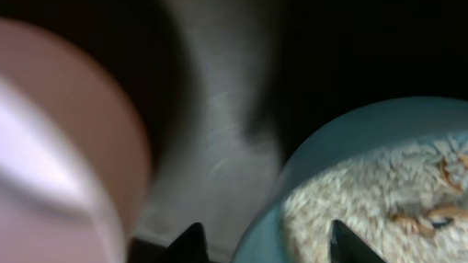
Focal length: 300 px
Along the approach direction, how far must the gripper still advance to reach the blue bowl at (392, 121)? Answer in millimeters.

8

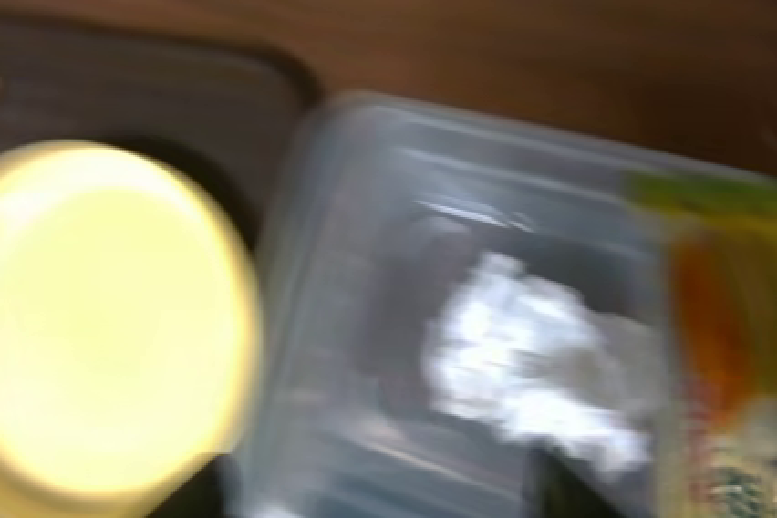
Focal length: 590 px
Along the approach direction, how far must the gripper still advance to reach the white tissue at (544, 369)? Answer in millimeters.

111

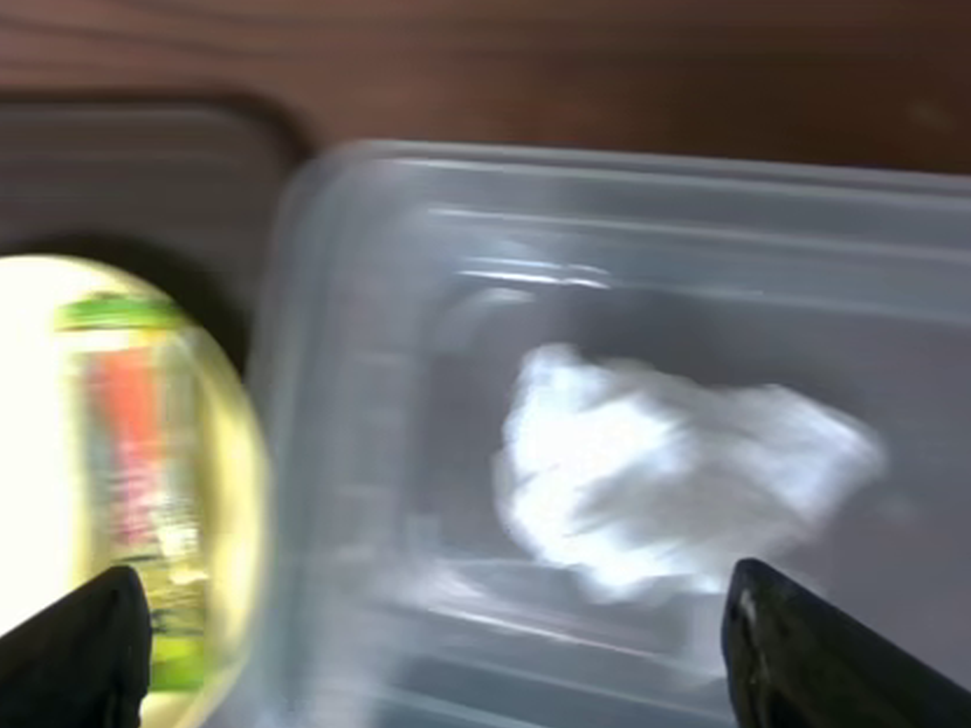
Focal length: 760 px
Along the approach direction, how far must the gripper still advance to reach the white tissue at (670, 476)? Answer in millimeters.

115

